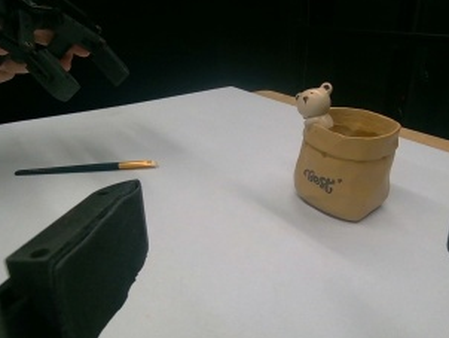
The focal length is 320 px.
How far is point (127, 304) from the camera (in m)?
0.195
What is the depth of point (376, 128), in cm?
29.0
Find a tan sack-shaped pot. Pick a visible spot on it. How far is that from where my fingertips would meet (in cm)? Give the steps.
Where the fingertips would meet: at (292, 194), depth ≈ 11.2 cm
Tan sack-shaped pot: at (347, 166), depth ≈ 25.0 cm
Forward = object depth - fingertip depth = 25.0 - 11.2 = 13.8 cm
Right of the fingertips ≈ 5.4 cm
Down from the fingertips ≈ -1.2 cm
Straight-line distance = sqrt(forward^2 + right^2 + down^2) = sqrt(13.8^2 + 5.4^2 + (-1.2)^2) = 14.9 cm
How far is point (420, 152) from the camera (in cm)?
40.6
